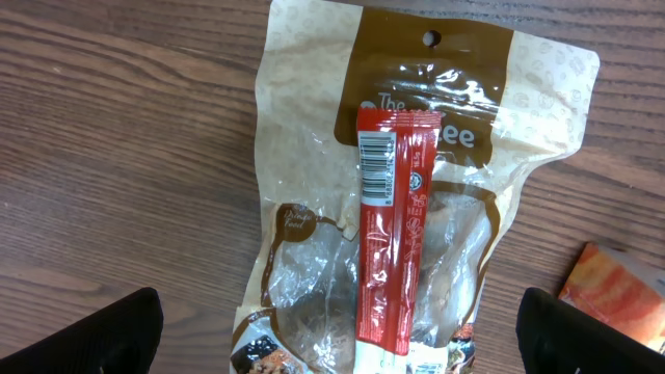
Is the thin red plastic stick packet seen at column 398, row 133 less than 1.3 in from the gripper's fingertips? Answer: No
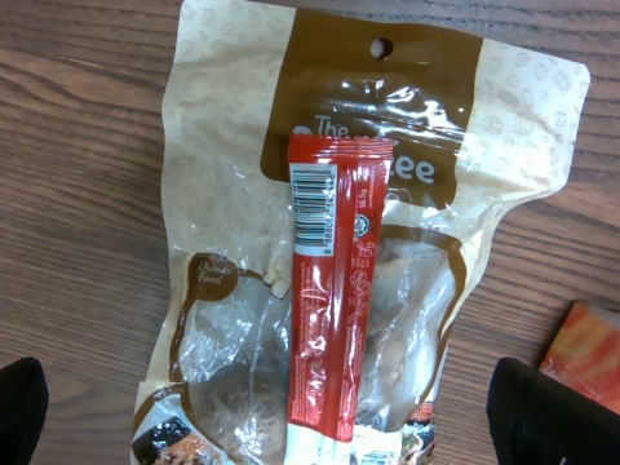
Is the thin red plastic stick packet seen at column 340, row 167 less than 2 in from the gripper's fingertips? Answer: No
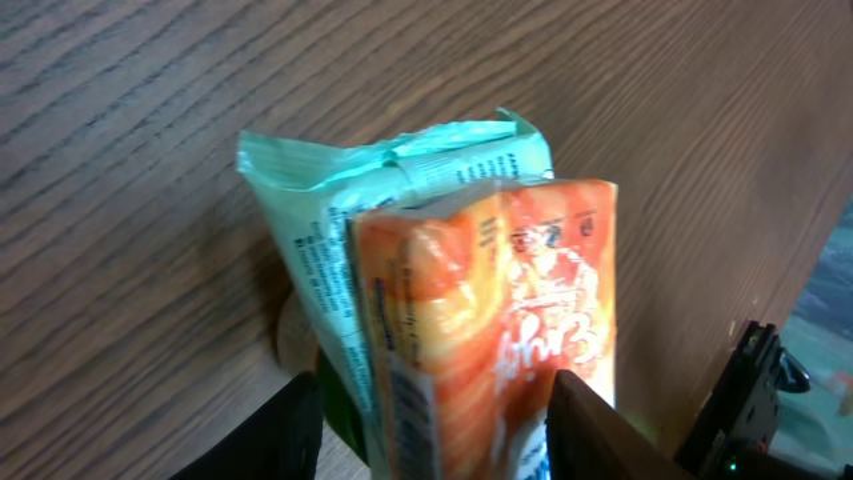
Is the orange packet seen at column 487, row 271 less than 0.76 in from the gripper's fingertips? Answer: No
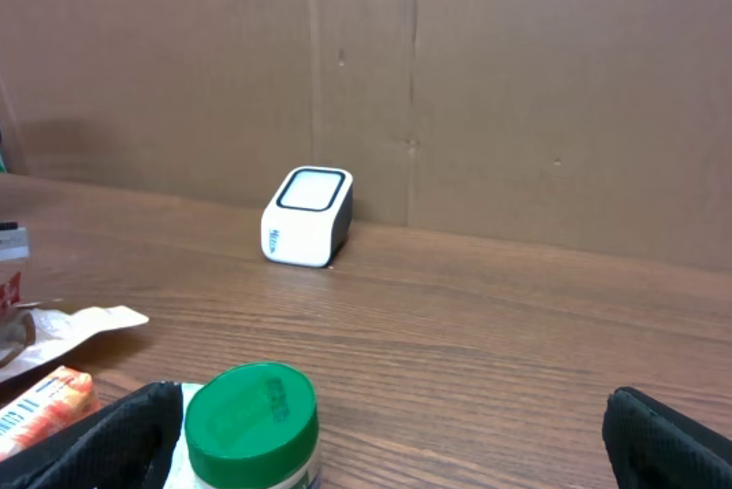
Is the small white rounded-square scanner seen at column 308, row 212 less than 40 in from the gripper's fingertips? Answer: Yes
